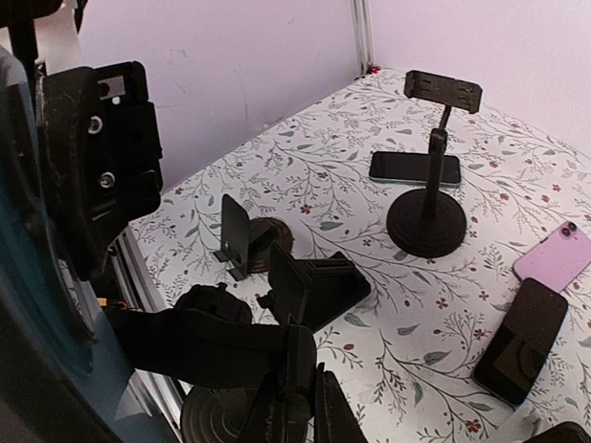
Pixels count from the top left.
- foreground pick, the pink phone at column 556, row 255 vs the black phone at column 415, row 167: The pink phone
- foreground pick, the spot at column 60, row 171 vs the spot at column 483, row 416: The spot at column 60, row 171
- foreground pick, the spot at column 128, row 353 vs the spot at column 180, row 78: The spot at column 128, row 353
